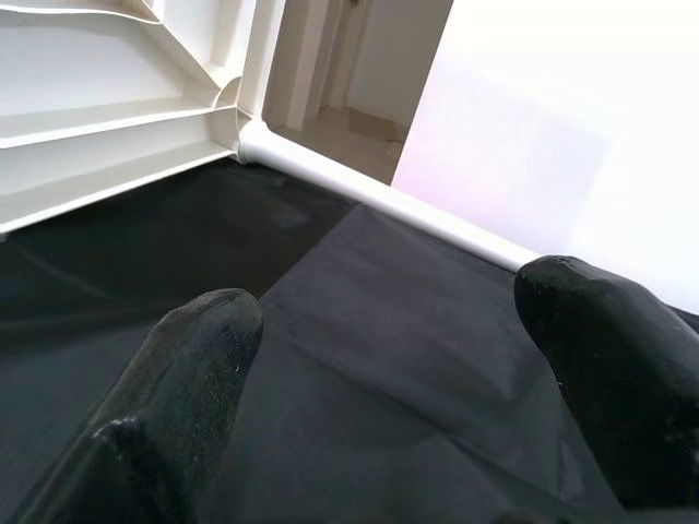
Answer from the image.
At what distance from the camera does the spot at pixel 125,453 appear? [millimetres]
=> 58
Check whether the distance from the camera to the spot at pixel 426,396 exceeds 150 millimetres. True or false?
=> true
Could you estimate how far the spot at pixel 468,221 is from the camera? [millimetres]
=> 561
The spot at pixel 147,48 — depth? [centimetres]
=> 35.9
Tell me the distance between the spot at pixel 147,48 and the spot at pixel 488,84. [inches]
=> 13.7
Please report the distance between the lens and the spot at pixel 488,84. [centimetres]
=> 49.3
